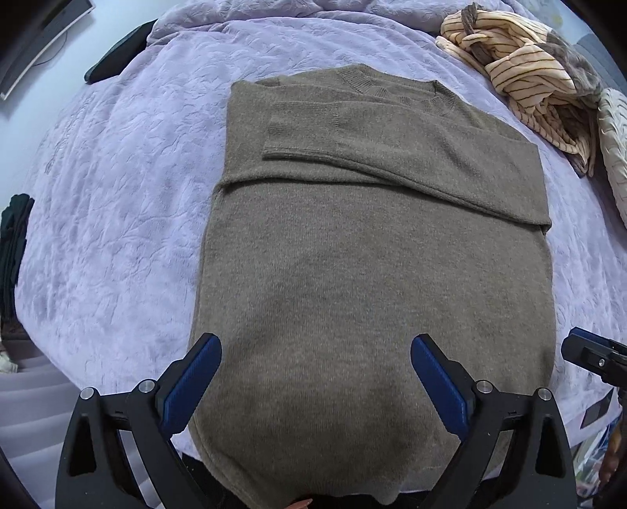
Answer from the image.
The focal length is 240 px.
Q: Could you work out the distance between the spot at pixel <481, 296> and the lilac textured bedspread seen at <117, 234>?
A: 418mm
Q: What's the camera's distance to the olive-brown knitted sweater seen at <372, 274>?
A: 207mm
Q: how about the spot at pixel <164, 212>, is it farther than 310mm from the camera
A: no
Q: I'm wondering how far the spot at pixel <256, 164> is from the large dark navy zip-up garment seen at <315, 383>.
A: large dark navy zip-up garment not found
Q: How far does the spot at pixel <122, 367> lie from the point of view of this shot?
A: 184mm
